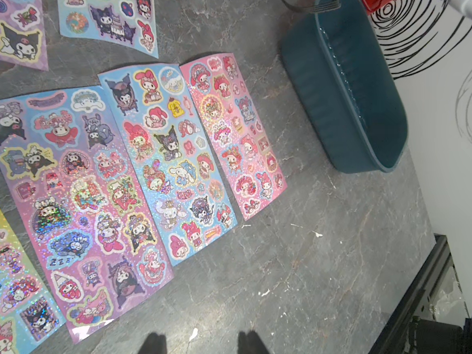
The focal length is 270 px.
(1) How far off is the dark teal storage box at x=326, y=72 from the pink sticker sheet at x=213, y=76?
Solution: Close to 151 mm.
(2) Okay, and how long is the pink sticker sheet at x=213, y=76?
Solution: 170 mm, roughly.
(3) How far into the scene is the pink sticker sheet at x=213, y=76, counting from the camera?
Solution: Estimated at 295 mm.
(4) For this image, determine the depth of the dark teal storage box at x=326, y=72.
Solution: Estimated at 338 mm.
